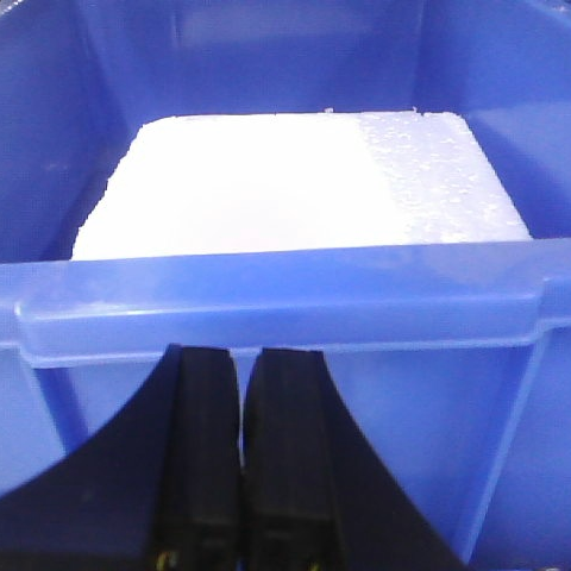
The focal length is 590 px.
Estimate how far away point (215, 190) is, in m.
0.368
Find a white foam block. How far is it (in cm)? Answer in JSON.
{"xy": [212, 183], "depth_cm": 37.5}
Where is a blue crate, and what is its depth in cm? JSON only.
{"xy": [474, 353], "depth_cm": 16.9}
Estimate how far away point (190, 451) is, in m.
0.084
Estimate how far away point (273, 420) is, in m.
0.089
